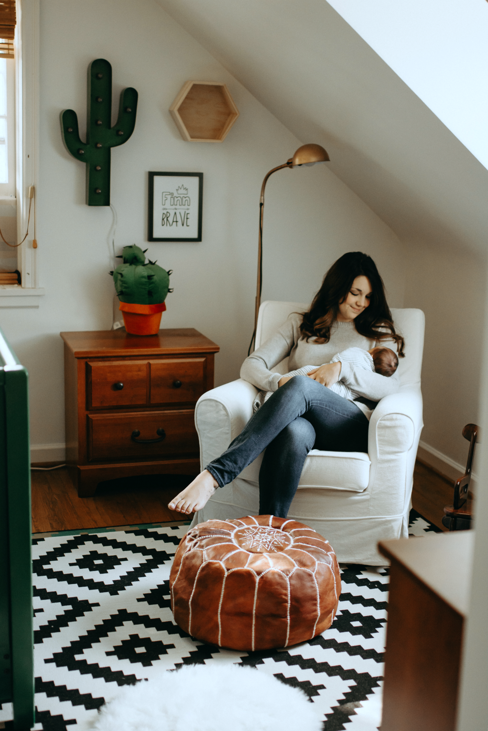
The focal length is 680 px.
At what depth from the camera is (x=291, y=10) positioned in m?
2.13

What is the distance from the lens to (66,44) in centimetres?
289

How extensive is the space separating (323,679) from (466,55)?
5.99 ft

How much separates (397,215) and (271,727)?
240 centimetres

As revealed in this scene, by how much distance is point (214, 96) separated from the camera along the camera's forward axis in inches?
120

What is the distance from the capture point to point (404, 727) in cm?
87

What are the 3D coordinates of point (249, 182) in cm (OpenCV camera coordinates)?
(3, -87, 324)

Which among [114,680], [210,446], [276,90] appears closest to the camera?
[114,680]

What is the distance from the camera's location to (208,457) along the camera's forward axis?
232cm

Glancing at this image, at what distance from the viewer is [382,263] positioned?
3.48 meters

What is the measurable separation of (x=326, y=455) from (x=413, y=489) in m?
0.99

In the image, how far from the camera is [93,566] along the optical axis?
2.22 metres

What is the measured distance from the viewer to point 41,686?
1647mm

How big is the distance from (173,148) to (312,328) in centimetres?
114

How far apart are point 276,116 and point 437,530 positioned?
1.99m

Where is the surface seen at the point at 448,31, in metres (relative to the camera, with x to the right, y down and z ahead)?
(0.61, -0.99, 2.01)

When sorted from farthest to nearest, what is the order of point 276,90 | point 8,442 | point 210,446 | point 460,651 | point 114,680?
point 276,90 → point 210,446 → point 114,680 → point 8,442 → point 460,651

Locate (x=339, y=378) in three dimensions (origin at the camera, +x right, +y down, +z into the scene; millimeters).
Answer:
(342, 48, 2434)

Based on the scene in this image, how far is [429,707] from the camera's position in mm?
817

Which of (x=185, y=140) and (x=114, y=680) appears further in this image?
(x=185, y=140)

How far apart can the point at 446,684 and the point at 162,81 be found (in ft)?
9.36

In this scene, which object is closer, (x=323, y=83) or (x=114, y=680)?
(x=114, y=680)

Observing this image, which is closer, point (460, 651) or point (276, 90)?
point (460, 651)
